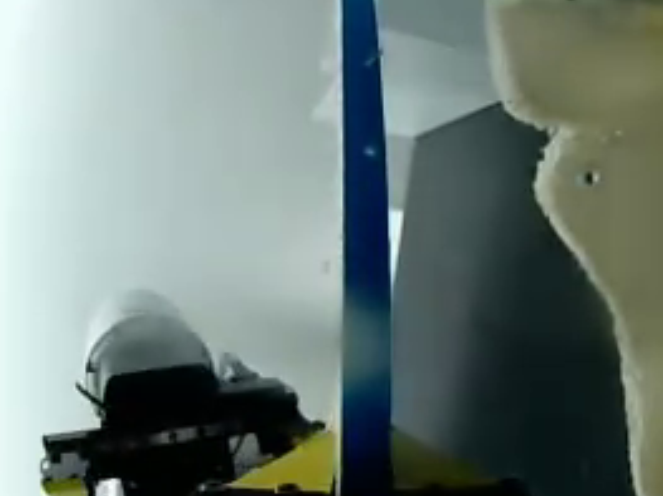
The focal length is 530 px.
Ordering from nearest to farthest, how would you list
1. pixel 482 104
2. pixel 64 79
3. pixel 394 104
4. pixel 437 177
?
pixel 482 104 < pixel 394 104 < pixel 437 177 < pixel 64 79

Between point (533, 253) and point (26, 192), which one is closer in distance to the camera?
point (533, 253)

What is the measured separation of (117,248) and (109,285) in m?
0.114

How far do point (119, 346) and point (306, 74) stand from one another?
130.8 centimetres

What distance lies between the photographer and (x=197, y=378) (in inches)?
11.00

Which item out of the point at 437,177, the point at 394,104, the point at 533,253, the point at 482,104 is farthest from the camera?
the point at 437,177

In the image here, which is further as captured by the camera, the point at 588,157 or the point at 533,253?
the point at 533,253

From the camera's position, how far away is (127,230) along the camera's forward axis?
146.8cm

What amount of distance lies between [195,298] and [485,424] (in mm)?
1230

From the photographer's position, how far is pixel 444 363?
494 millimetres

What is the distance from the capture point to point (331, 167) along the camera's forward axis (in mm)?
1542

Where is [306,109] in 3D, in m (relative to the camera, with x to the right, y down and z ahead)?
(-0.076, -0.403, 1.514)

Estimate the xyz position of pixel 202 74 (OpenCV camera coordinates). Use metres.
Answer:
(-0.378, -0.504, 1.461)

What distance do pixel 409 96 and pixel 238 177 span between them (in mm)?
1066

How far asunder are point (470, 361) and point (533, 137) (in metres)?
0.195

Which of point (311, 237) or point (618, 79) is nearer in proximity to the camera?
point (618, 79)

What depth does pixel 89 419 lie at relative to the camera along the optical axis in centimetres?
147.2

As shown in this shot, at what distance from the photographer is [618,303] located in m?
0.163

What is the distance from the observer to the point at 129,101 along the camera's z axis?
1.440m

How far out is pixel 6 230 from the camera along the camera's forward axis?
1.419 metres

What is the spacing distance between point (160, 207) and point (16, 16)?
81.9cm

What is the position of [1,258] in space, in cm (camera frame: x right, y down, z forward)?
(-102.4, 3.3, 142.1)

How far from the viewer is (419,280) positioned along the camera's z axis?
606 mm
